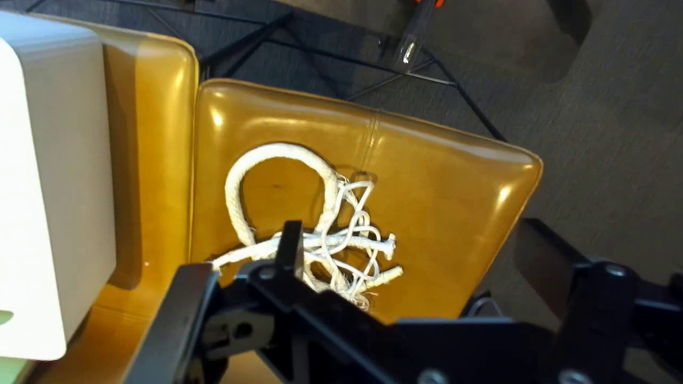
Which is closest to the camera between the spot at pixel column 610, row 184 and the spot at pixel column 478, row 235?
the spot at pixel column 478, row 235
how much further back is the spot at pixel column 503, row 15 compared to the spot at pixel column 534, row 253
27.8 cm
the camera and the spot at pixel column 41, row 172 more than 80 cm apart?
no
